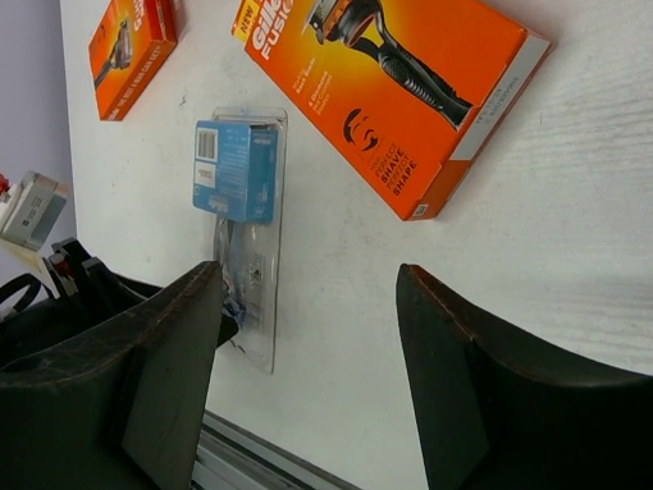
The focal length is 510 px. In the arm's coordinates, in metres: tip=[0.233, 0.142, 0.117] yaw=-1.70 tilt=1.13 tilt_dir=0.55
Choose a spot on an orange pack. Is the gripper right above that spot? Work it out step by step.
Orange pack: at (405, 69)
Where the gripper would land: (516, 231)
Offset right in the picture ≈ -0.044 m
Offset up in the picture ≈ 0.073 m
Picture right, in the arm's axes = (cos(yaw), sin(yaw)) = (cos(-1.70), sin(-1.70)) = (-0.129, -0.992)
Picture up, in the arm's axes = (-sin(yaw), cos(yaw)) = (0.992, -0.129)
Move = offset right × picture right + offset up × picture up = -0.044 × (-0.129, -0.992) + 0.073 × (0.992, -0.129) = (0.078, 0.034) m
Target = tip + move = (0.233, 0.142) + (0.078, 0.034) = (0.311, 0.176) m
Length of the move = √(0.078² + 0.034²) = 0.085 m
Lined up (within 0.02 m)? 0.085 ≥ 0.02, so no
